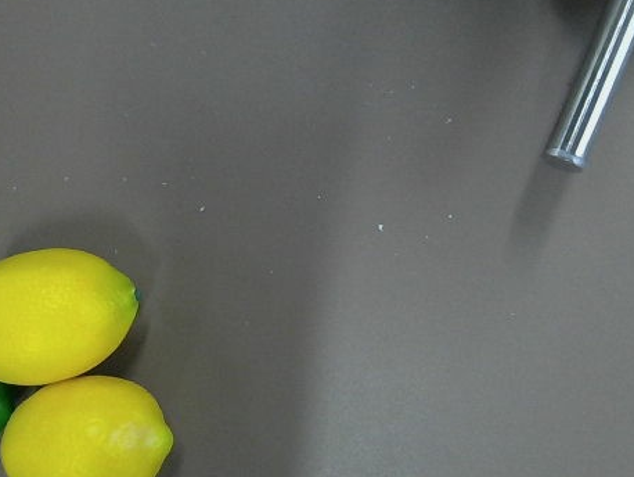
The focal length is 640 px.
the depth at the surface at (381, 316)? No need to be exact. ~343 mm.
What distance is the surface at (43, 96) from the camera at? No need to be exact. ~359 mm.
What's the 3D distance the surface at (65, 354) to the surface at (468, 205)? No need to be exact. ~214 mm.
